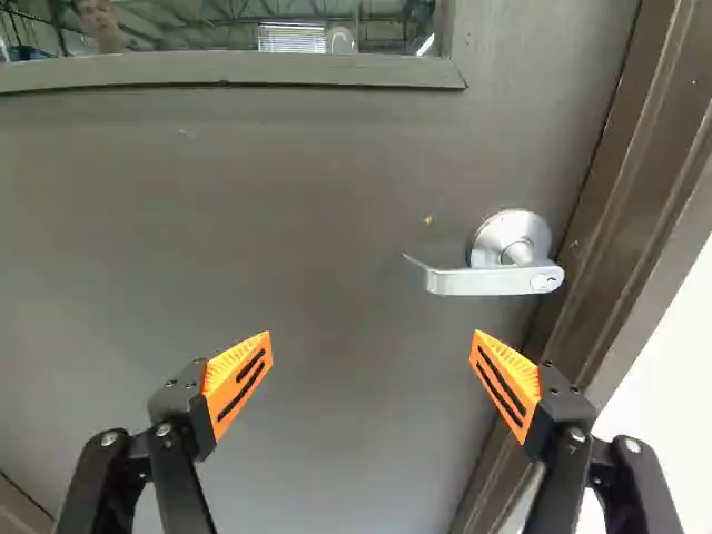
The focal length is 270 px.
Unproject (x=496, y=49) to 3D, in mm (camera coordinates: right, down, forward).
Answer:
(108, -187, 214)

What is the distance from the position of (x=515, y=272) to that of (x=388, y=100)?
0.18 m

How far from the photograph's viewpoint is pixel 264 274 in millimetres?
295

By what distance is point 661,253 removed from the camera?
0.21 m

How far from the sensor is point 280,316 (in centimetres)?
32.1

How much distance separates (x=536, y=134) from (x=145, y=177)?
1.201ft

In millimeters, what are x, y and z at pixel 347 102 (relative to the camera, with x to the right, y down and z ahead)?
(-15, -150, 227)

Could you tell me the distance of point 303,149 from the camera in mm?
241

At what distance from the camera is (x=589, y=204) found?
0.26m

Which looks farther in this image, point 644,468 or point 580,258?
point 580,258

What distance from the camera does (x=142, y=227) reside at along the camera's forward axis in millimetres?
266

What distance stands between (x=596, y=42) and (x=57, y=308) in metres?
0.61

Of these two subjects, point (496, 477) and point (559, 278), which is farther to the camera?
point (496, 477)

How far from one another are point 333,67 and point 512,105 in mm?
158

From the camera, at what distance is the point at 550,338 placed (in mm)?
319

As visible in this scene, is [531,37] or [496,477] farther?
[496,477]

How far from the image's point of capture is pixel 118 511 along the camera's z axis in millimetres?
91
